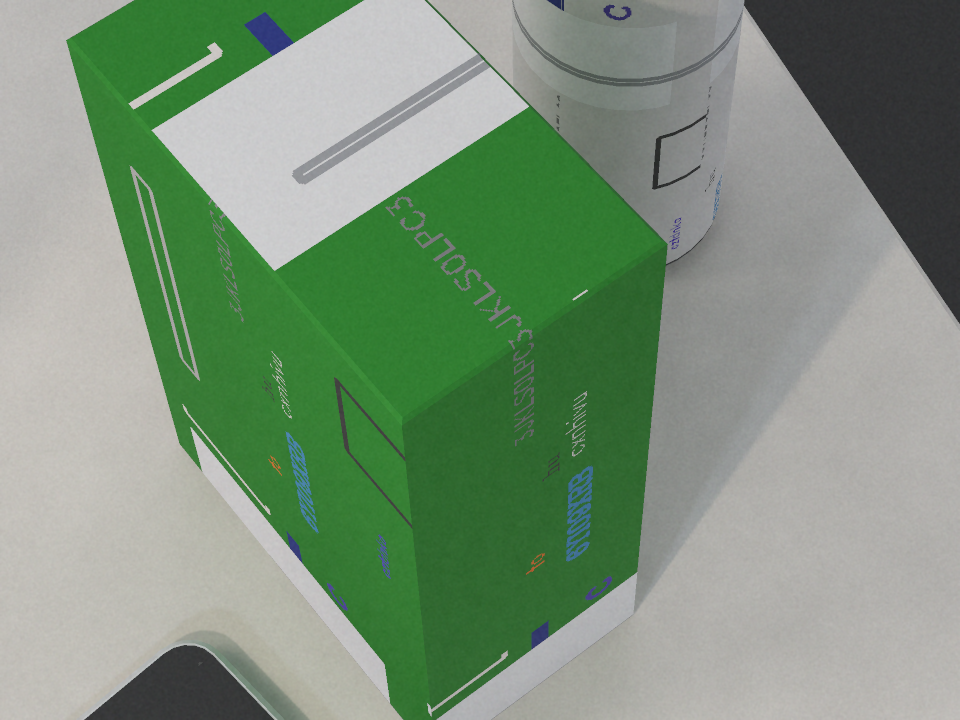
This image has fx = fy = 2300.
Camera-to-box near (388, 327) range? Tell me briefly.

Around 39.2cm.

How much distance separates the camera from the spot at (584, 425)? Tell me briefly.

Its depth is about 43.5cm.

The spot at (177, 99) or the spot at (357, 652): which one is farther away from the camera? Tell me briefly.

The farther one is the spot at (357, 652).

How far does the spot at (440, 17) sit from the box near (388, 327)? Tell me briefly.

Roughly 6.7cm.

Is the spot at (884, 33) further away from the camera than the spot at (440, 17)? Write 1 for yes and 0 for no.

1

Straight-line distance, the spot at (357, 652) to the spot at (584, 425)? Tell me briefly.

It's about 11.5cm.

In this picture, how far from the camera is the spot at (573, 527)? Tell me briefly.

The spot at (573, 527) sits about 47.1cm away.

